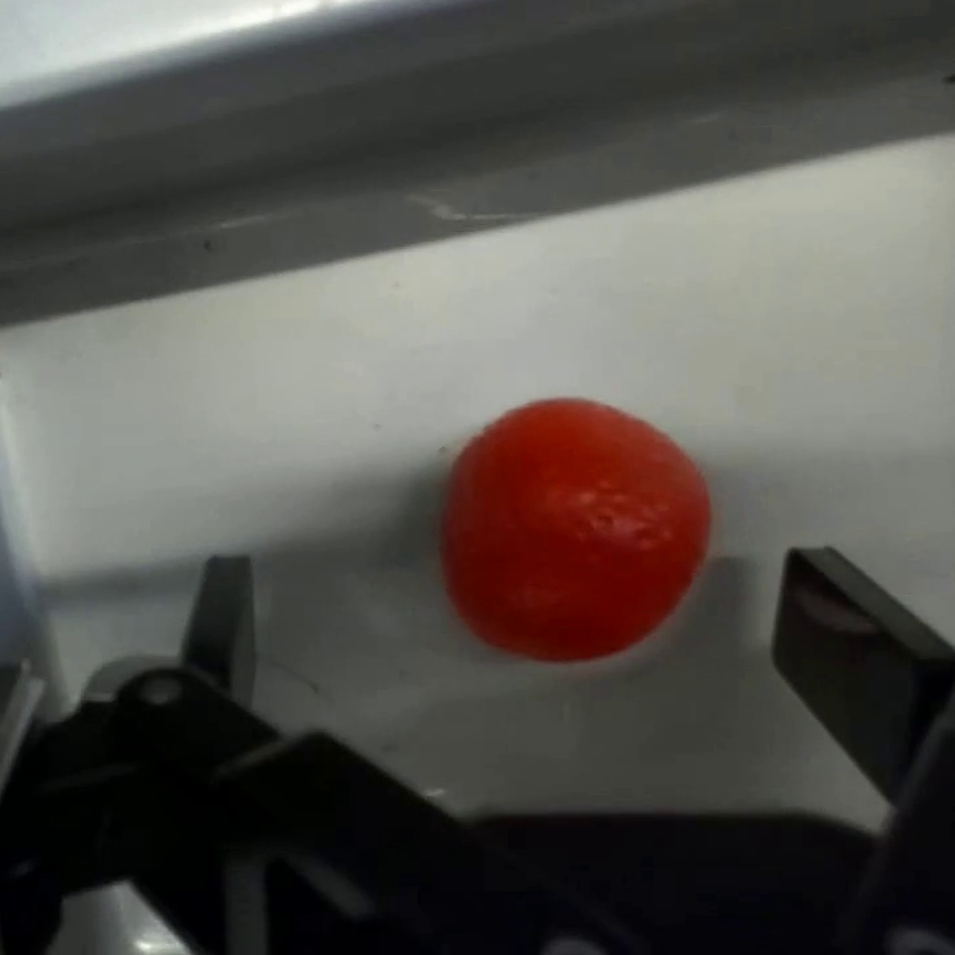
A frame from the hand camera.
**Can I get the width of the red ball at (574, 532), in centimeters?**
4.5 cm

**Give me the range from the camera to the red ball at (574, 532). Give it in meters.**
0.156 m

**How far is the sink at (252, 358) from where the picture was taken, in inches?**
7.0 in

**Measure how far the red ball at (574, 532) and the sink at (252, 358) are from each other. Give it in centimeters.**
6.6 cm

